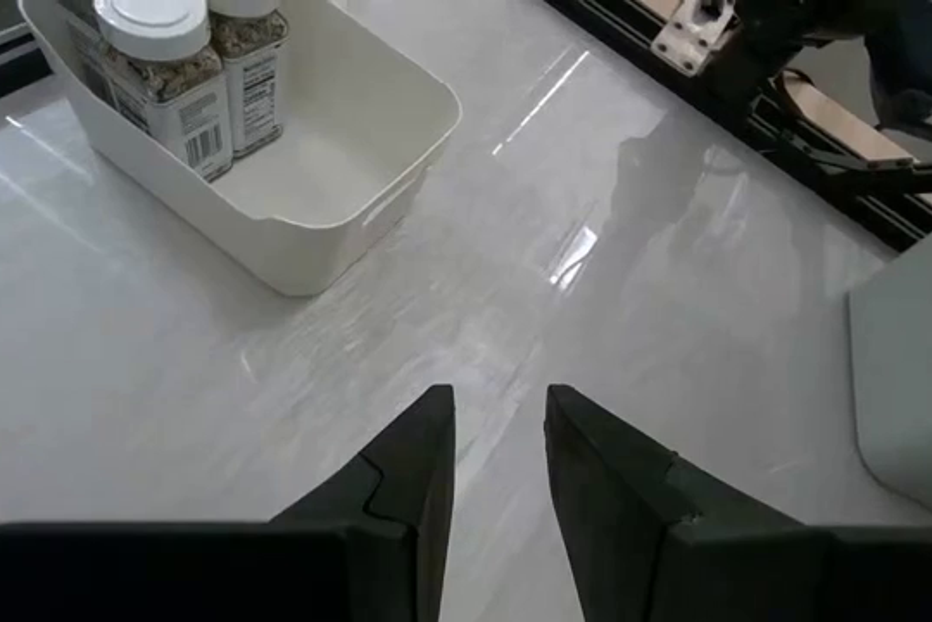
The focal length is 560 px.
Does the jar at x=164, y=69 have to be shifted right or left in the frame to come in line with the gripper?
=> Right
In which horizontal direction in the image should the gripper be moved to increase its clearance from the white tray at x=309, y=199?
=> Right
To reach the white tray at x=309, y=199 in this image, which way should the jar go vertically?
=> Down
